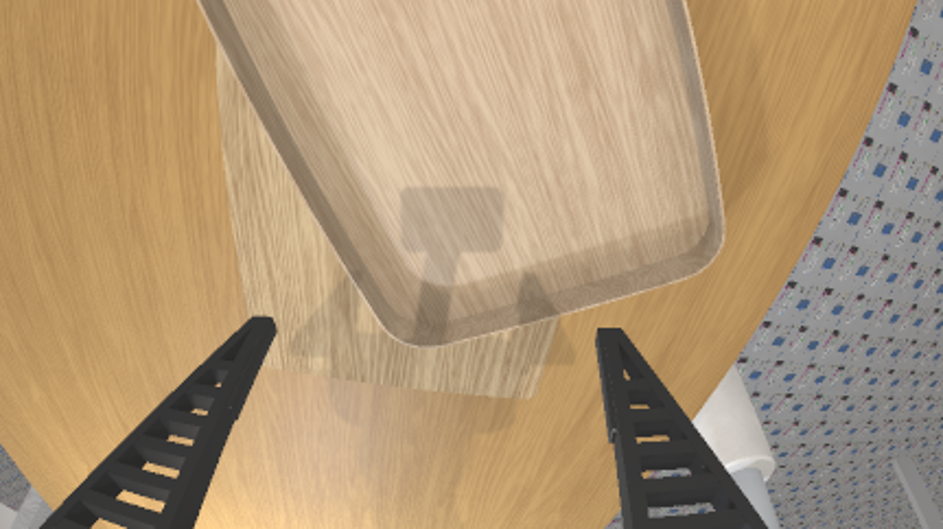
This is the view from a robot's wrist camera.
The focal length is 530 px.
What's the forward offset of the tray located at x=475, y=62 from the fingertips along the tool axis? [m] Roughly is fine.
0.19
What's the distance from the claw tips to the spot at pixel x=543, y=466? [m] Roughly is fine.
0.43
Forward gap along the gripper's axis between gripper tips and the spot at pixel x=318, y=191? [m] Roughly is fine.
0.18
What's the lateral misalignment of the spot at pixel x=318, y=191 relative to the jaws? [m] Roughly is fine.
left by 0.10
